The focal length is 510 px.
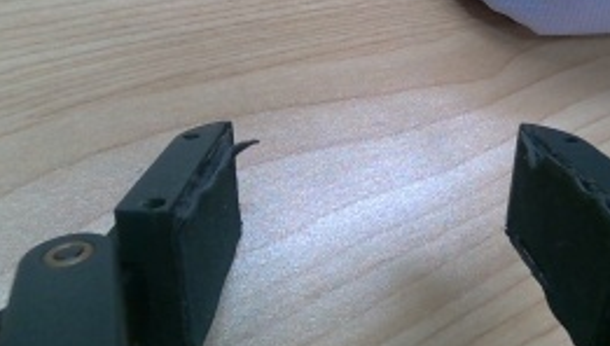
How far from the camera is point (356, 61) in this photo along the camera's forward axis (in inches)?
5.43

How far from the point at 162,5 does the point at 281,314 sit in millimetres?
83

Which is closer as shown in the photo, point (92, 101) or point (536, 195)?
point (536, 195)

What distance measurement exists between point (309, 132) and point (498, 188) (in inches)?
2.03

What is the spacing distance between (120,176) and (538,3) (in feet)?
0.40

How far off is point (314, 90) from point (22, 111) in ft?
0.21

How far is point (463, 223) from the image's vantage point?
0.399 feet

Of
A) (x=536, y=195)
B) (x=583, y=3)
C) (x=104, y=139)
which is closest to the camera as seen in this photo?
(x=536, y=195)

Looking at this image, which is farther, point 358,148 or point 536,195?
point 358,148

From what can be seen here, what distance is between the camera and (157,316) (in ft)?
0.23

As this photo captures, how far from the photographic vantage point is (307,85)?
0.13m

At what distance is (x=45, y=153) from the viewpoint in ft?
0.35

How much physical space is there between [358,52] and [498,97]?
0.142 feet

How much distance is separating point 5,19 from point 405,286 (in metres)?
0.11

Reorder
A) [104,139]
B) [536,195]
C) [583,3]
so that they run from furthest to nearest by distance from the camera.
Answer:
[583,3] → [104,139] → [536,195]

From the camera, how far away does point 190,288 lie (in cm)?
7.1

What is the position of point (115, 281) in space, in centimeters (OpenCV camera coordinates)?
(-2.3, 1.3, 6.4)

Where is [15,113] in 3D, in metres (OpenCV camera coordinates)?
(-0.060, -0.013, 0.111)

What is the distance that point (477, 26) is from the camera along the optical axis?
0.16m

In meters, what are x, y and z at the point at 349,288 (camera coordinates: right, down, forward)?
(0.010, 0.025, 0.108)

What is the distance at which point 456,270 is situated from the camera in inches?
4.55

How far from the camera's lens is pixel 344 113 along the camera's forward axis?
0.424 feet

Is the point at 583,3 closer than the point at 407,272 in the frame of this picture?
No
